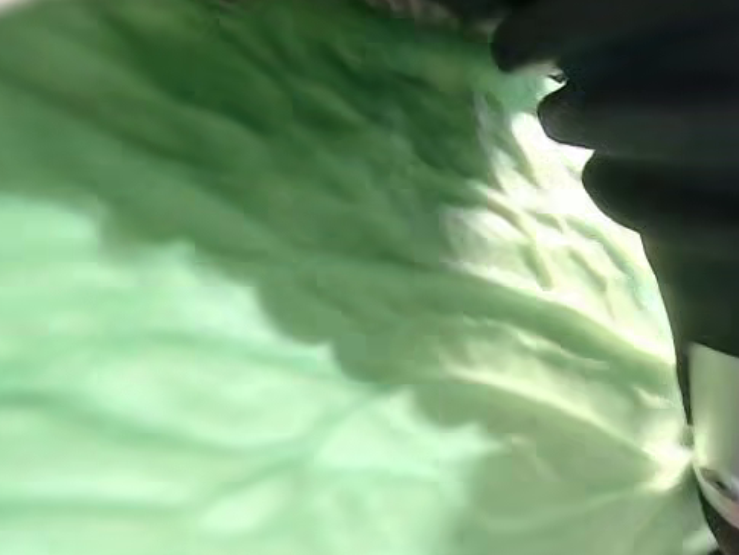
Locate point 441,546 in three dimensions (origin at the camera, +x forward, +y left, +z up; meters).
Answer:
(0.083, -0.013, -0.048)

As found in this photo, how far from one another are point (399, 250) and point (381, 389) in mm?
26

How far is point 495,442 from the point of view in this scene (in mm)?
90

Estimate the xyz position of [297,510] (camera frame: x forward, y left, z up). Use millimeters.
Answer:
(78, 11, -38)

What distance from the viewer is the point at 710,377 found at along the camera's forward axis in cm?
7.5

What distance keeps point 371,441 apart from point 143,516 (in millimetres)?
36

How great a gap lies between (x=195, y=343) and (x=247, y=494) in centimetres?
2.5

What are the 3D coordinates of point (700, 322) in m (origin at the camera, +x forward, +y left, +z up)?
(0.072, -0.052, -0.007)

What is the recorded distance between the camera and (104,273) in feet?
0.254

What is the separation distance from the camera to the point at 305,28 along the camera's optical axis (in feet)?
0.321

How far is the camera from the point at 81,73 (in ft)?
0.261

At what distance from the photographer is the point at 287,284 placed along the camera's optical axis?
0.273ft

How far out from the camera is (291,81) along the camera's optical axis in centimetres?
9.4

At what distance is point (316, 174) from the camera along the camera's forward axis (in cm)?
9.0

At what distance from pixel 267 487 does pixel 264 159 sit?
0.055 meters

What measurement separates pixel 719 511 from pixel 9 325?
0.127 metres

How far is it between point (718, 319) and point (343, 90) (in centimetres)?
7.8

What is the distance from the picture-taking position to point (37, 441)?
2.76 inches

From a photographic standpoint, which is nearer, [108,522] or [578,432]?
[108,522]
